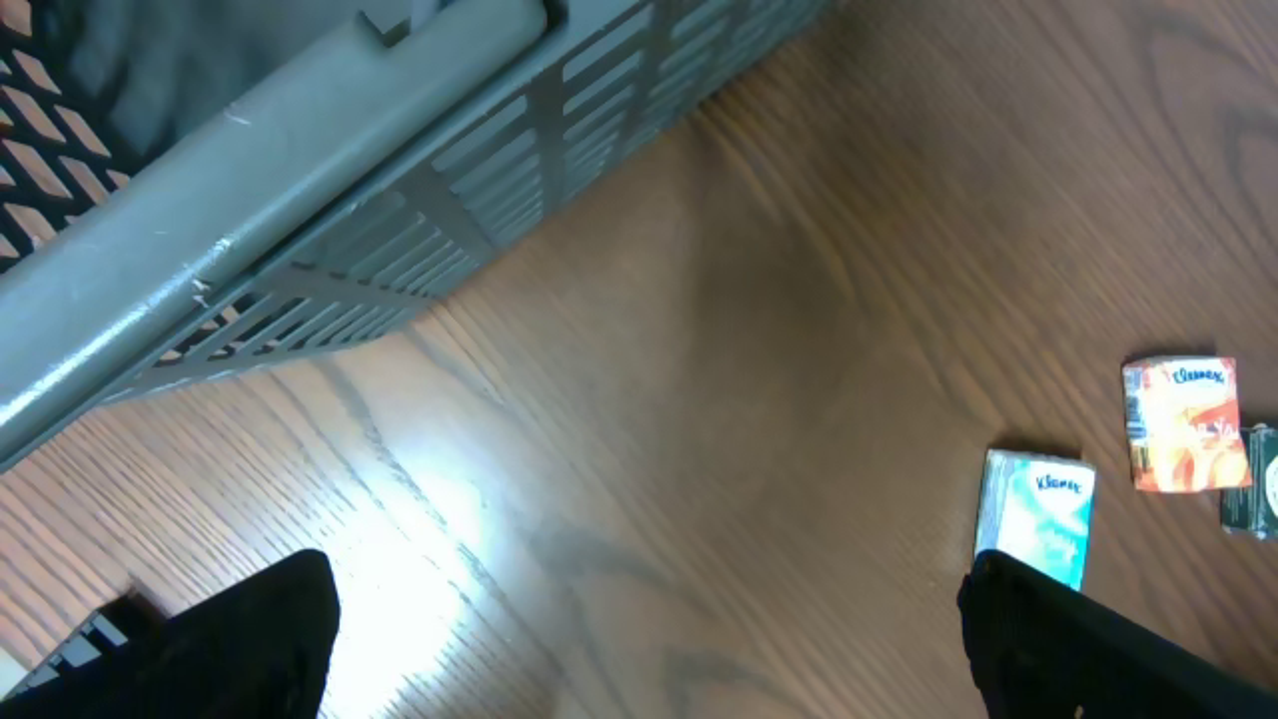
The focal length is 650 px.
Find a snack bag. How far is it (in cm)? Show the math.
Location: (1183, 388)
Edge pixels: (1179, 357), (1192, 490)
Size in pixels = sqrt((1192 - 1179)**2 + (490 - 357)**2) = 134 px
Actual size ~ 7.4 cm
Depth = focal length * actual size / size in pixels = 650 * 7.4 / 134 = 35.9 cm
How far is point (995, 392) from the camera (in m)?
0.374
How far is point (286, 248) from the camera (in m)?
0.124
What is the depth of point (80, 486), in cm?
32.8
